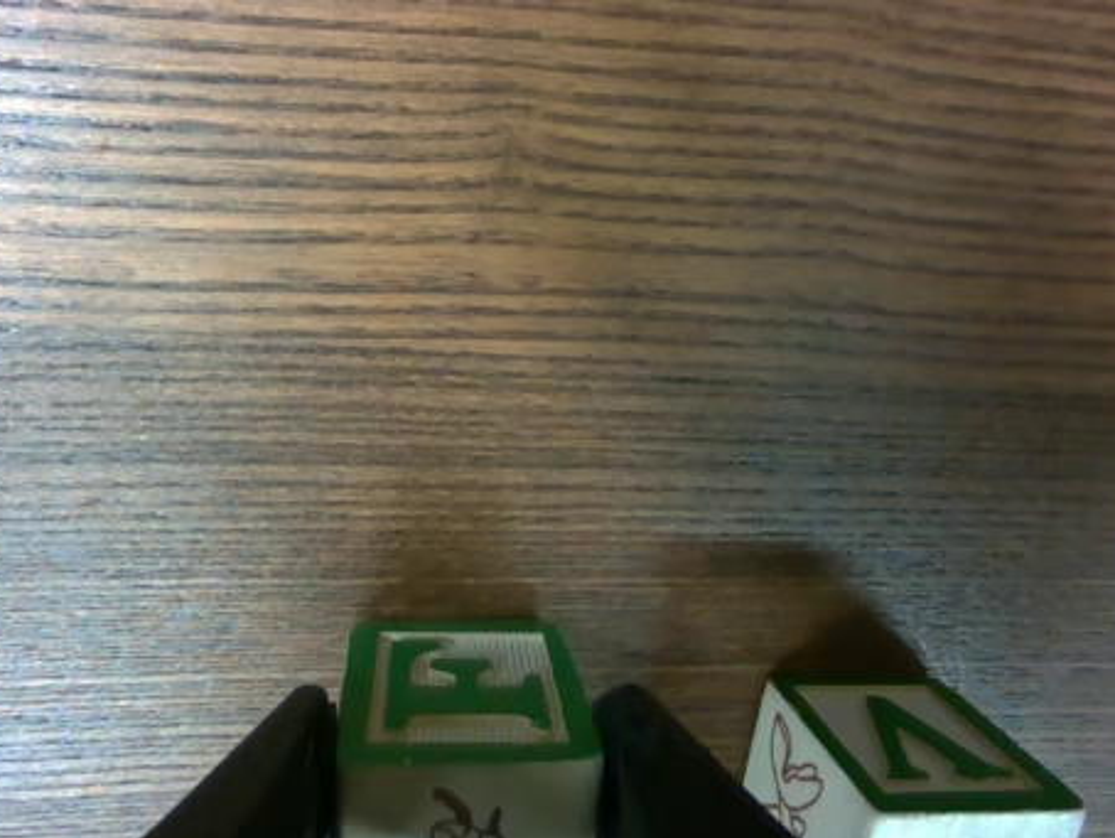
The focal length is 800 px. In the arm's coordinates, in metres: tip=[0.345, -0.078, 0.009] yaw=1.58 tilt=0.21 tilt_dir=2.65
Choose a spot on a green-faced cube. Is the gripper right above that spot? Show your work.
Green-faced cube: at (465, 723)
Spot straight below the gripper: (469, 727)
Offset right in the picture ≈ -0.001 m
Offset up in the picture ≈ 0.004 m
Picture right, in the arm's axes = (cos(yaw), sin(yaw)) = (cos(1.58), sin(1.58)) = (-0.009, 1.000)
Picture up, in the arm's axes = (-sin(yaw), cos(yaw)) = (-1.000, -0.009)
Move = offset right · picture right + offset up · picture up = -0.001 · (-0.009, 1.000) + 0.004 · (-1.000, -0.009) = (-0.004, -0.001) m
Target = tip + move = (0.345, -0.078) + (-0.004, -0.001) = (0.341, -0.079) m
Distance to move = √((-0.004)² + (-0.001)²) = 0.004 m
Lined up (within 0.02 m)? 0.004 < 0.02, so yes
